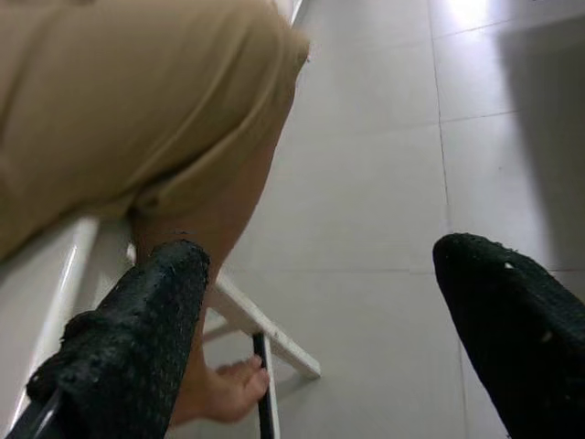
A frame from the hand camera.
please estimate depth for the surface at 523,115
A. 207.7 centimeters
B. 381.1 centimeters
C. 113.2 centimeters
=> C
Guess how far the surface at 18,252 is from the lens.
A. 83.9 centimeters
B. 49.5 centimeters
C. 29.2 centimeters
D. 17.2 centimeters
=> C
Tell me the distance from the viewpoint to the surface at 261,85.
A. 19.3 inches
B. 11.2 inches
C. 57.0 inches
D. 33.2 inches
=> B
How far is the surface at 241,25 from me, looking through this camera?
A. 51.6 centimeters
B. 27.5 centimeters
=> B
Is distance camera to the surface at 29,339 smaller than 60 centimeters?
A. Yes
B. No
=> A
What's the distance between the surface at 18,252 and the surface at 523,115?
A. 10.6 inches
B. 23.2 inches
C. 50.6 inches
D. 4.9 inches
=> C
